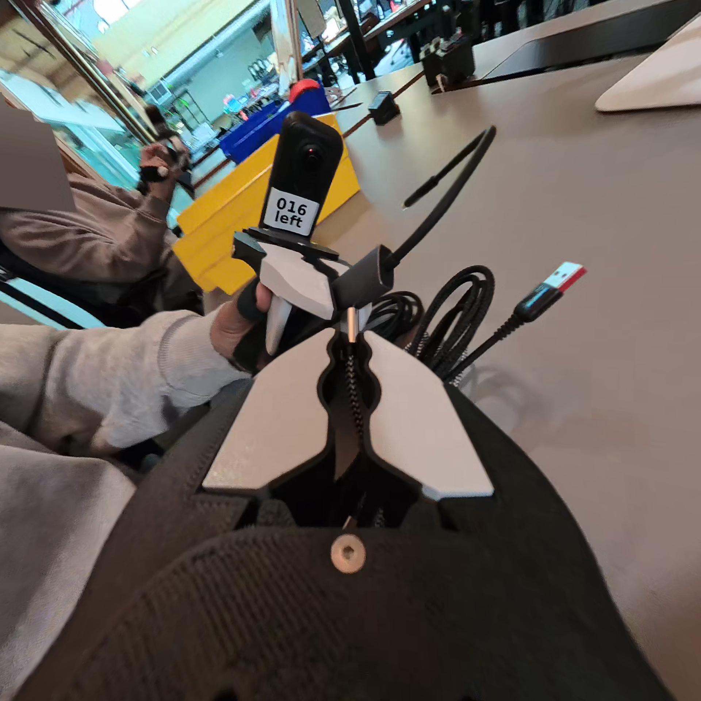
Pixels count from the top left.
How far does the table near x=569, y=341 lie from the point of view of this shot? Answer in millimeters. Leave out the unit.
171

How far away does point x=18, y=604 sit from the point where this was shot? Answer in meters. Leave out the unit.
0.19

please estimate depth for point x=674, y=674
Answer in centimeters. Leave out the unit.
9

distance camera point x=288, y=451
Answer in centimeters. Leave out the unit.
7

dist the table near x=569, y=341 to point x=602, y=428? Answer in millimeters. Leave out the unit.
53

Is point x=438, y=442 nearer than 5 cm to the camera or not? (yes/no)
no

